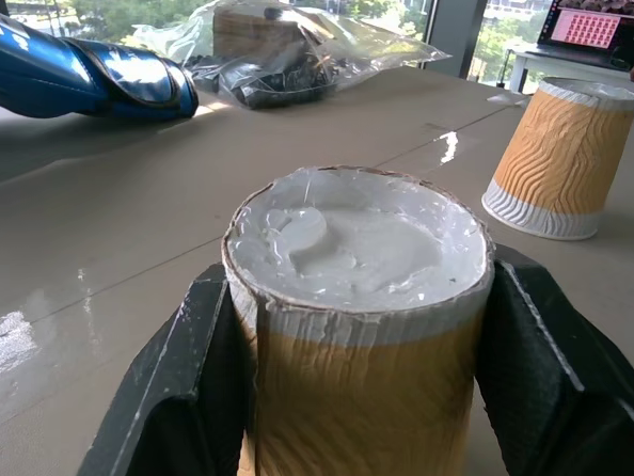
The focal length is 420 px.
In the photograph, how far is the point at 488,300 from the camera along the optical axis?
83 millimetres

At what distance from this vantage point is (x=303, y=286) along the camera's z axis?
0.239ft

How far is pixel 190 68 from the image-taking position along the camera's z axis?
0.47 meters

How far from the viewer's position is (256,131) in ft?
1.23

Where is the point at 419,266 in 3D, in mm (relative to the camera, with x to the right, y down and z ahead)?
(20, 6, 81)

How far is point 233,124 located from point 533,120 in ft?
0.82

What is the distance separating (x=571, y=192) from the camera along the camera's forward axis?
0.796 ft

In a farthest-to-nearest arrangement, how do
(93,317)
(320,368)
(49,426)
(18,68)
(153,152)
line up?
(153,152) > (18,68) > (93,317) > (49,426) > (320,368)

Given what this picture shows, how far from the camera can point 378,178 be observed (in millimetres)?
106

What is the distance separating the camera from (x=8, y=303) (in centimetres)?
17.1

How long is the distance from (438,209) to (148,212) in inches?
7.53

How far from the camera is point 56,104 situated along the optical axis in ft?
0.90

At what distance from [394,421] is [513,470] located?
2.1 cm

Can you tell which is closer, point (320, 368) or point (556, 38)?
point (320, 368)

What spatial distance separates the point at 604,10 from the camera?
125.1 centimetres

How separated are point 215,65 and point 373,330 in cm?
46.5

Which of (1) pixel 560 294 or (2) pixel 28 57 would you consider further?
(2) pixel 28 57

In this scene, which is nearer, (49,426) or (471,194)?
(49,426)

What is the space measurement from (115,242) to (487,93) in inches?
21.17

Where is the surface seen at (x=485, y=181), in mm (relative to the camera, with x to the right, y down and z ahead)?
(128, -43, 317)

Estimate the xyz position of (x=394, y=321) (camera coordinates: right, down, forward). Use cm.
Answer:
(1.2, 1.3, 6.5)

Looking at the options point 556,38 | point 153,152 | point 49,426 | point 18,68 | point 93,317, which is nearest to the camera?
point 49,426
